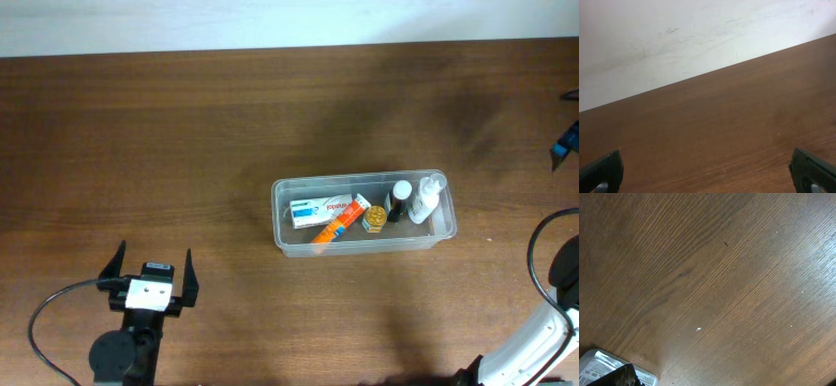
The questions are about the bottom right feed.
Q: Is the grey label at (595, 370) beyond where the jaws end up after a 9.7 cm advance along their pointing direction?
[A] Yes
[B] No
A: [A] Yes
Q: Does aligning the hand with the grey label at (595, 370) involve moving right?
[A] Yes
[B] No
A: [B] No
